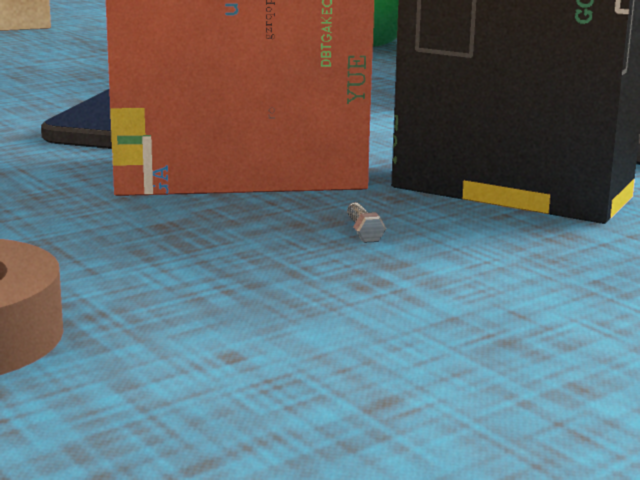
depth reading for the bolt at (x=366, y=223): 41cm
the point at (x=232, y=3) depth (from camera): 44cm
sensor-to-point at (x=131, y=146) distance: 45cm
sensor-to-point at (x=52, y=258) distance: 34cm
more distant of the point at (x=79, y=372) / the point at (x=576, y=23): the point at (x=576, y=23)
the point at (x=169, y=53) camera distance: 44cm
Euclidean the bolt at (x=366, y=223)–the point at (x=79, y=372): 13cm
